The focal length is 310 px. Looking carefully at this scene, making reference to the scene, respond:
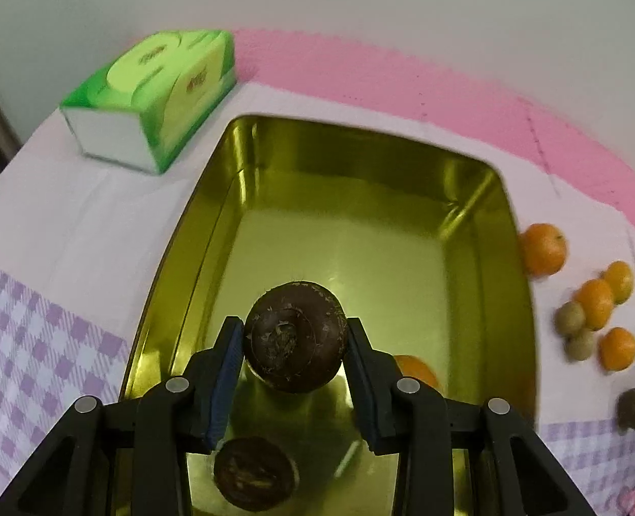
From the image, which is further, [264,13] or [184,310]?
[264,13]

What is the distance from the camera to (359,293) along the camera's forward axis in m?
0.175

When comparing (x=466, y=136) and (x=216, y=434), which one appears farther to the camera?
(x=466, y=136)

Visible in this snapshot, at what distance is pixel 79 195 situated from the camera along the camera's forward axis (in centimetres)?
18.5

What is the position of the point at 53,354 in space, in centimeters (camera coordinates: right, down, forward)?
(-15.5, 6.1, 13.0)

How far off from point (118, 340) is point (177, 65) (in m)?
0.188

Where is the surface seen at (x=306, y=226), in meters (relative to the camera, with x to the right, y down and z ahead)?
(-0.007, -0.019, 0.190)

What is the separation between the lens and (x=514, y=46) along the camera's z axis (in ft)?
0.869

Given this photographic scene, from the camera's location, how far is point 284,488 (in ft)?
0.353

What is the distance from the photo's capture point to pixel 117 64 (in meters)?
0.173

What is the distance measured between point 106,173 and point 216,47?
5.33 inches

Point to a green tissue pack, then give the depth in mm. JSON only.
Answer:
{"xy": [153, 98], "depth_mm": 161}

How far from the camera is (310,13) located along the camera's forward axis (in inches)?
11.74

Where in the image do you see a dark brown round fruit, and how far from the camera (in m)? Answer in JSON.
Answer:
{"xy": [296, 337], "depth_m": 0.106}

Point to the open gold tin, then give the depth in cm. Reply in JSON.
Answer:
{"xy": [514, 266], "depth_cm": 14.9}

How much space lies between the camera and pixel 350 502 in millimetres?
121

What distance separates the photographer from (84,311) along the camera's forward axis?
0.145m

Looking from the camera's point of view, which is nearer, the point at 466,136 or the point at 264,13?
the point at 466,136

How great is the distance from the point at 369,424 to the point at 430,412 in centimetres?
1.6

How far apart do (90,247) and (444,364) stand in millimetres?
230
